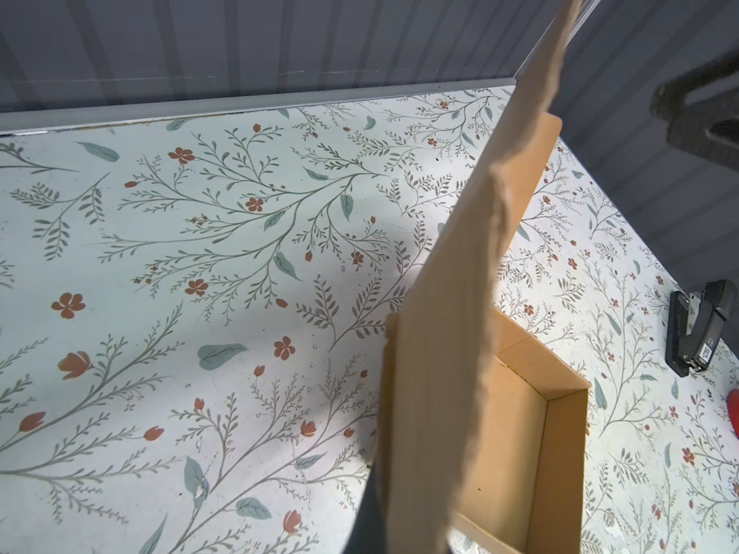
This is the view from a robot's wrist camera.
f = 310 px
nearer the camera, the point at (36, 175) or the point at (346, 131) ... the point at (36, 175)
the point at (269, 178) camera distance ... 32.0 centimeters
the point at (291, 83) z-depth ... 39.8 centimeters
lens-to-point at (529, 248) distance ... 40.3 centimeters
